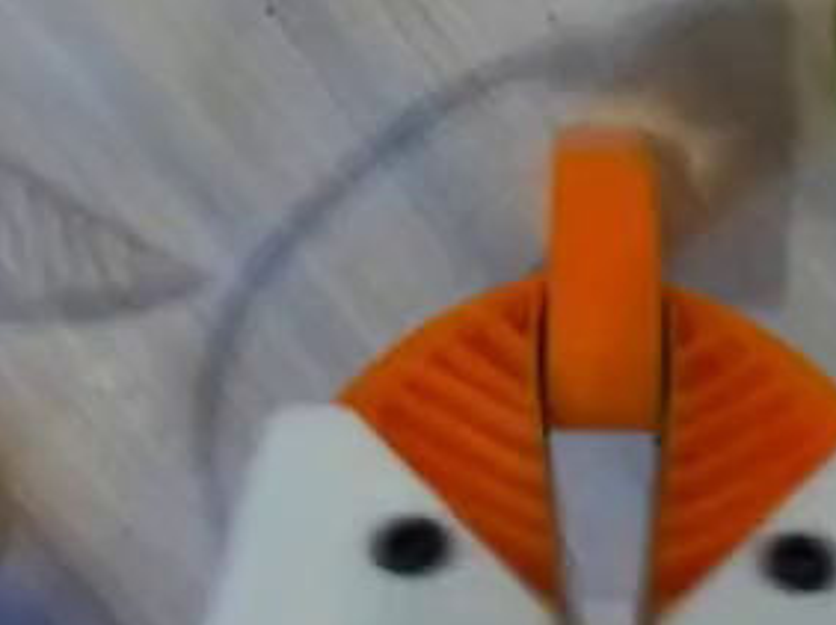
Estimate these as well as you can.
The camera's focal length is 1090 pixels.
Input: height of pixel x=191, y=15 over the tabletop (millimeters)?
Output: 0 millimeters
